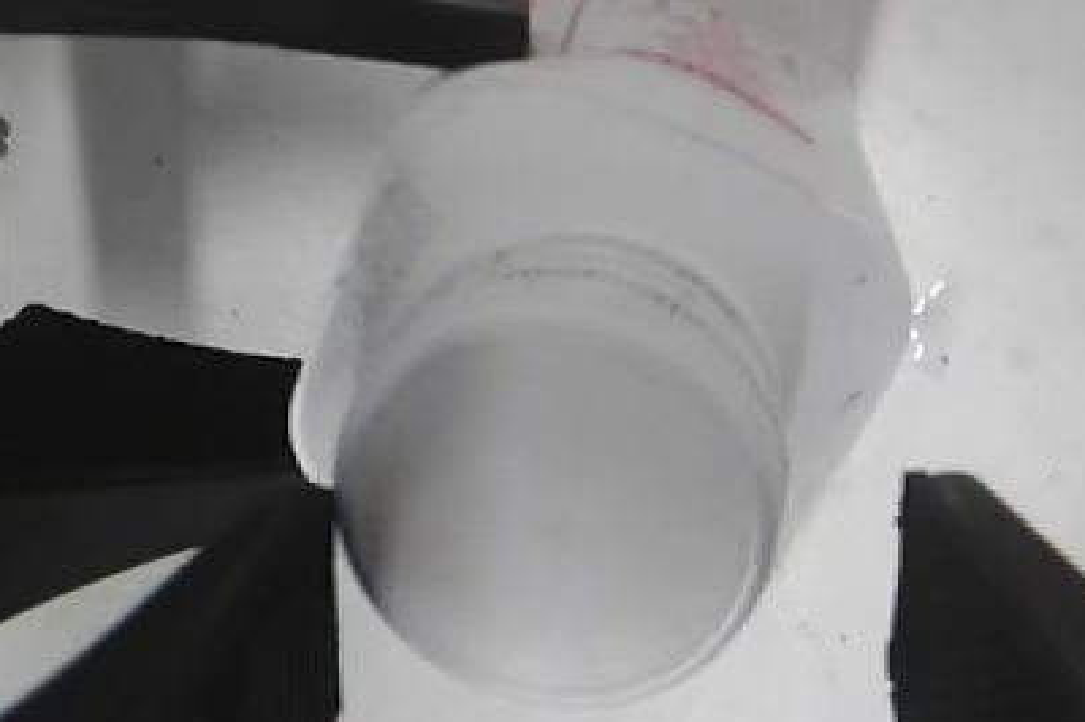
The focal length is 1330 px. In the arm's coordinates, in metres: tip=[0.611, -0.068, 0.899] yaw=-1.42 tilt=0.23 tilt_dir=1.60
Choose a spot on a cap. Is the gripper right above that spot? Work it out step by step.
Cap: pixel (557, 514)
Spot straight below the gripper: (620, 577)
Error right in the image ≈ -0.002 m
Error up in the image ≈ 0.013 m
Image right, in the arm's axes = (cos(yaw), sin(yaw)) = (cos(-1.42), sin(-1.42)) = (0.150, -0.989)
Image up, in the arm's axes = (-sin(yaw), cos(yaw)) = (0.989, 0.150)
Move = error right × image right + error up × image up = -0.002 × (0.150, -0.989) + 0.013 × (0.989, 0.150) = (0.013, 0.004) m
Target = tip + move = (0.611, -0.068) + (0.013, 0.004) = (0.624, -0.064) m
Length of the move = √(0.013² + 0.004²) = 0.014 m
Lined up (within 0.02 m)? 0.014 < 0.02, so yes
